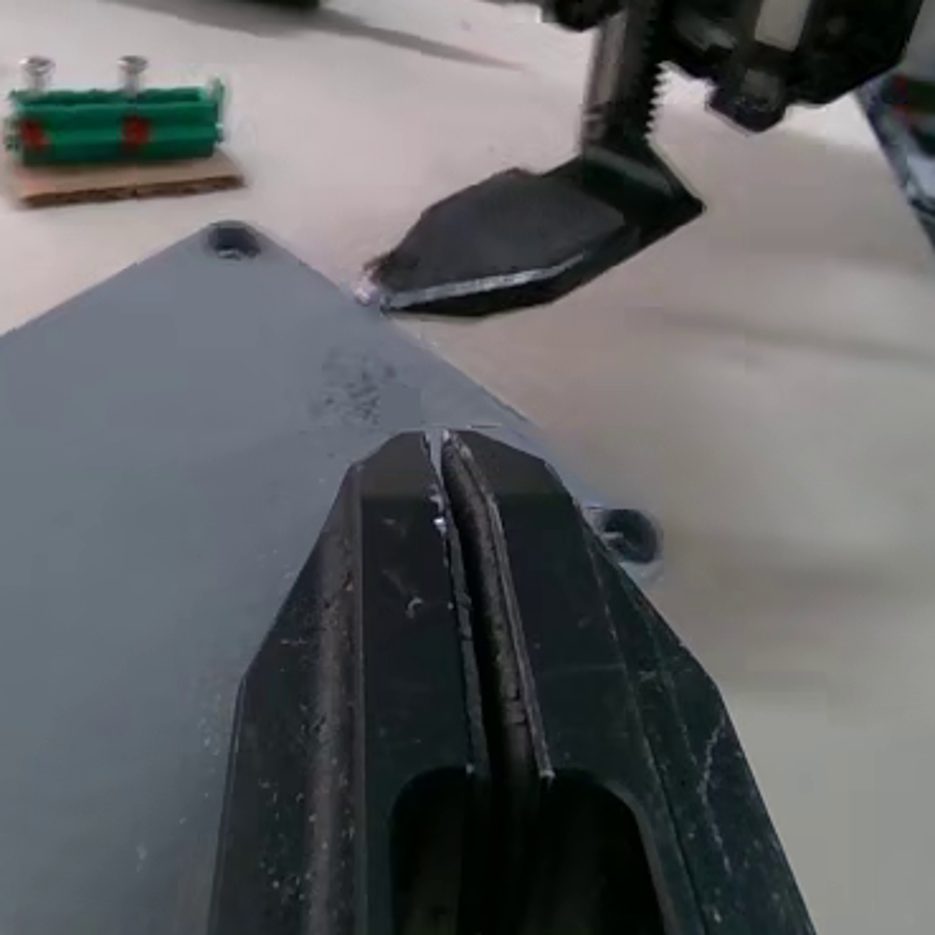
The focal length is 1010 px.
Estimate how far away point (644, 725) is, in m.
0.061
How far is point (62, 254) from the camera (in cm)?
20.0
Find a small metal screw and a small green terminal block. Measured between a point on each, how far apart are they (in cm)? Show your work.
Small metal screw: at (39, 69), depth: about 20.5 cm
Small green terminal block: at (133, 122), depth: about 21.5 cm
Difference in the image plane: about 1.9 cm
Depth difference = 21.5 - 20.5 = 1.0 cm
Distance = sqrt(difference in the image plane^2 + depth difference^2) = sqrt(1.9^2 + 1.0^2) = 2.1 cm
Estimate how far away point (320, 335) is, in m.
0.129
